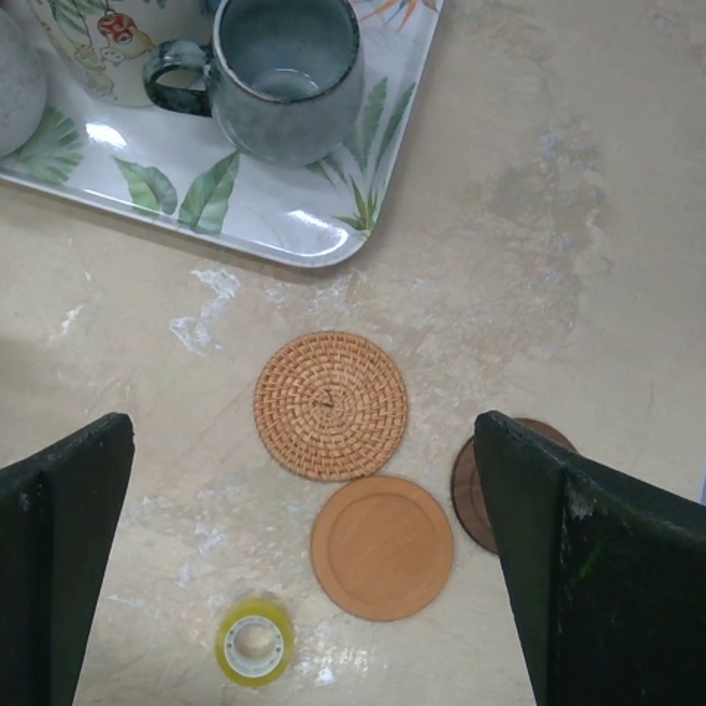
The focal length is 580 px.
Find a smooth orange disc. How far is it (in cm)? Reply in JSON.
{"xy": [383, 540], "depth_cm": 36.7}
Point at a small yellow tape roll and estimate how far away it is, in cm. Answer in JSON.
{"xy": [249, 672], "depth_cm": 34.5}
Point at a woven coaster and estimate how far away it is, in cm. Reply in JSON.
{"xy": [331, 400], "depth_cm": 37.7}
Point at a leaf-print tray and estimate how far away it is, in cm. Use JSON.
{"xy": [152, 165], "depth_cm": 39.0}
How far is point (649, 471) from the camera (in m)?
0.382
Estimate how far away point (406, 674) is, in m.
0.363
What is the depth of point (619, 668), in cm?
8.2
